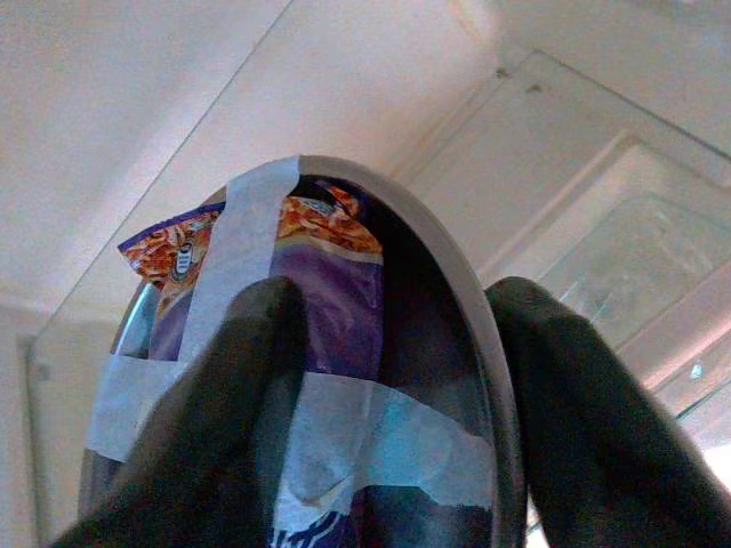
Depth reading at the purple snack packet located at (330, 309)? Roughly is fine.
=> Around 0.11m.
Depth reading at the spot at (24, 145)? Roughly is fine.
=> Around 0.22m.
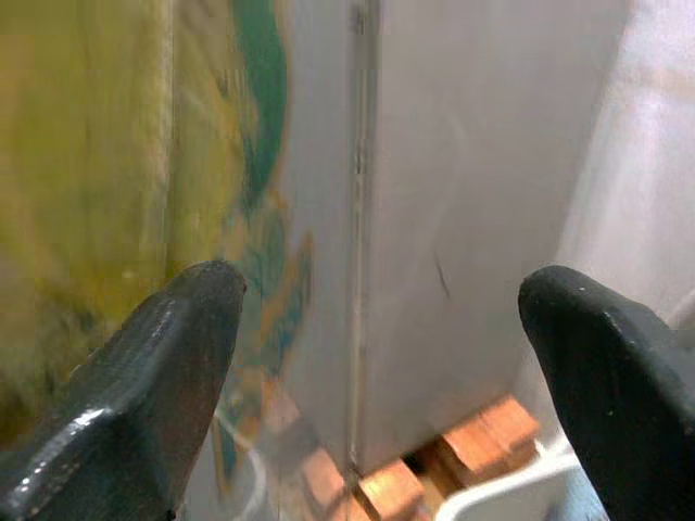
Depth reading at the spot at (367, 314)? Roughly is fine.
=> Around 0.54m.
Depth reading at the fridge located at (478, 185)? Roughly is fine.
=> Around 0.54m.
